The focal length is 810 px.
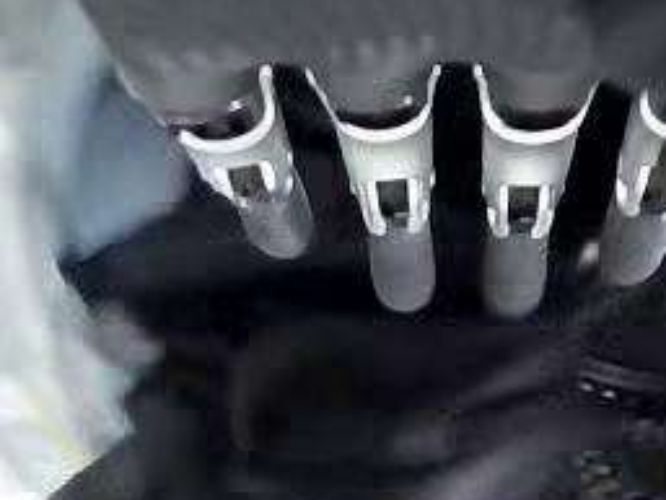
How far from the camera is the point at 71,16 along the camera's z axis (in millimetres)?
280

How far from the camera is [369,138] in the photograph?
136 mm

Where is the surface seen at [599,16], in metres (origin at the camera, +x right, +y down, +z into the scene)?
(0.023, -0.020, 0.072)

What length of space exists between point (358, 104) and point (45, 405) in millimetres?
304

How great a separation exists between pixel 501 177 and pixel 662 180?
6.0cm

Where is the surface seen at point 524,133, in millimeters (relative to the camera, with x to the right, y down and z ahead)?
(29, -18, 126)

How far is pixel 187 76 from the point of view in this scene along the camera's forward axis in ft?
0.33

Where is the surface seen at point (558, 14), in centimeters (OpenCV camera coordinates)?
(2.0, -2.1, 7.6)

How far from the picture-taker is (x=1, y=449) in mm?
395

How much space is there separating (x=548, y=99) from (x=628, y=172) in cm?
3.0

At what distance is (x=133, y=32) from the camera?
0.305ft

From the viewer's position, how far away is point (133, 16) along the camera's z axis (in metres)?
0.09

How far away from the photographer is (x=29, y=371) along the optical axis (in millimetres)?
360

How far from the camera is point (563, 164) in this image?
0.14m

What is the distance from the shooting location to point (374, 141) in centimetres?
13.7
